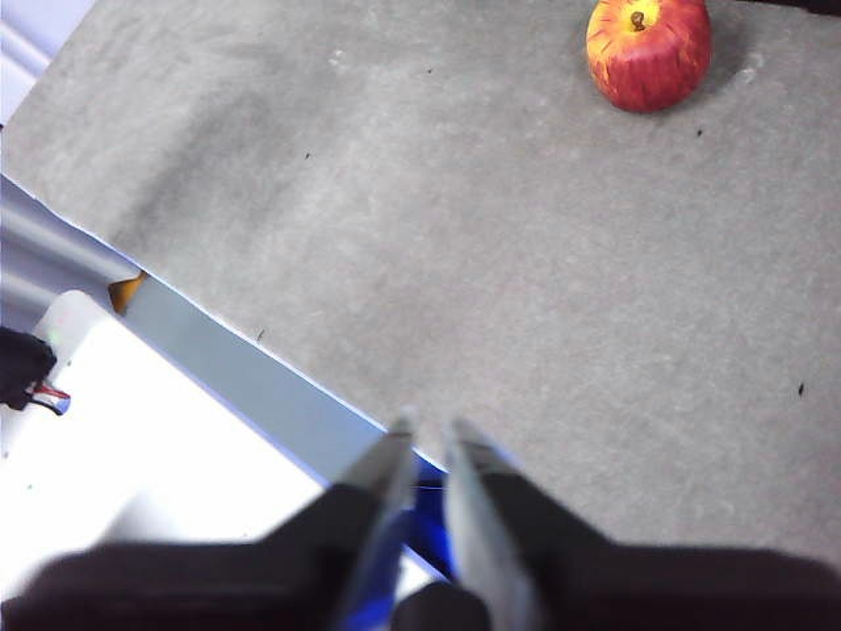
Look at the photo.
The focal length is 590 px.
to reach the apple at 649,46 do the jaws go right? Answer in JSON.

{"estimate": true}

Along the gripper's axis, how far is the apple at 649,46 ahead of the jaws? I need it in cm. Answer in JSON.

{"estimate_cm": 24.7}

